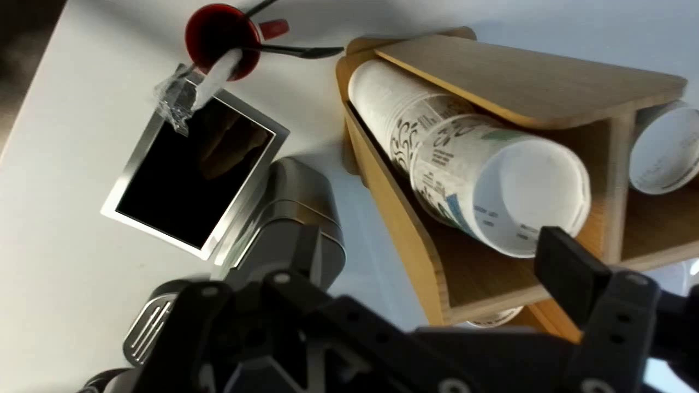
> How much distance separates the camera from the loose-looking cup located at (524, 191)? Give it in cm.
Roughly 21.5 cm
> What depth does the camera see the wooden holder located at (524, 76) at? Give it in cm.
Roughly 29.1 cm
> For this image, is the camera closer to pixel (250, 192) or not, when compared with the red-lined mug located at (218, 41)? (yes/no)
No
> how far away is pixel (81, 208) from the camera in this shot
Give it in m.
Roughly 0.665 m
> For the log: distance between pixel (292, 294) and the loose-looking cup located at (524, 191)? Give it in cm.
Roughly 15.5 cm
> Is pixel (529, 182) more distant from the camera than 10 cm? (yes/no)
Yes
